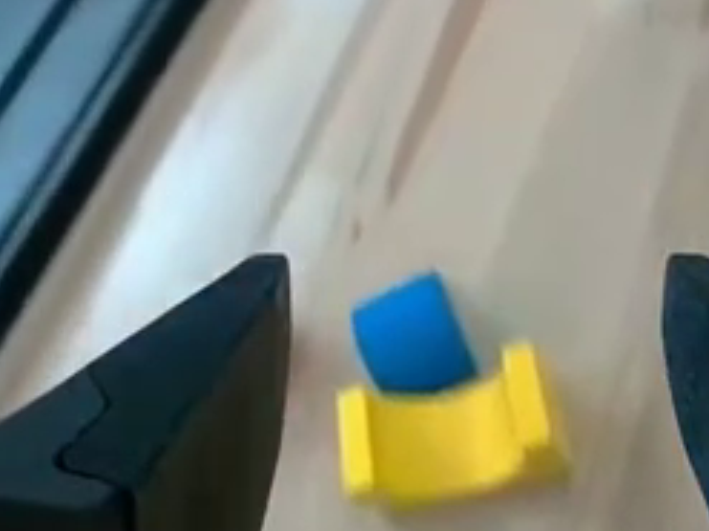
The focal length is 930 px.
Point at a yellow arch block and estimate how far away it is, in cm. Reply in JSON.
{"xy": [454, 434], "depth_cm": 27.4}
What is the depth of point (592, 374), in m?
0.280
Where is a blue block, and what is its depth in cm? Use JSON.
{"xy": [409, 331], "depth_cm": 28.8}
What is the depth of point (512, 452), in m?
0.258
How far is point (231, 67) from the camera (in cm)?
41.2
